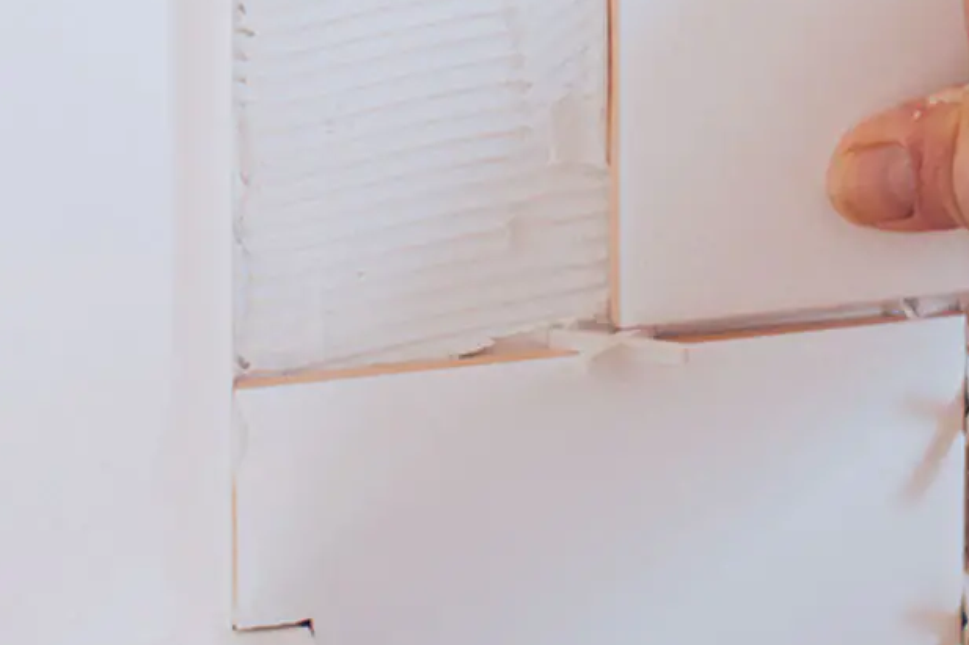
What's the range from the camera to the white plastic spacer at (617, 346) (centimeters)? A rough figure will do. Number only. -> 77
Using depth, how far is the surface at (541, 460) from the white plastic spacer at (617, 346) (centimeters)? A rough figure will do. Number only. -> 3
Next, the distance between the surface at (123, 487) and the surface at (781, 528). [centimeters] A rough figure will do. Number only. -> 15
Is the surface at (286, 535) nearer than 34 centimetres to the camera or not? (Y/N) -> N
